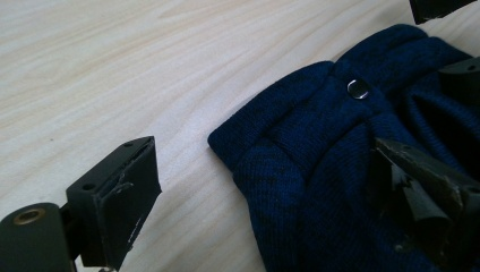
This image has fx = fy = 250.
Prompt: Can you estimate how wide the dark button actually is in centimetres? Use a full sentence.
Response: The estimated width of the dark button is 1.1 centimeters.

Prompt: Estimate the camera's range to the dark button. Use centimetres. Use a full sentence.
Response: The depth of the dark button is 12.4 centimeters.

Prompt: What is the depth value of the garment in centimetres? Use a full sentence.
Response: The garment lies at roughly 10.0 centimeters from the camera.

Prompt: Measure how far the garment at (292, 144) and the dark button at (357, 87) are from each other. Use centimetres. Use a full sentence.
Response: From the garment at (292, 144) to the dark button at (357, 87) it is 5.4 centimeters.

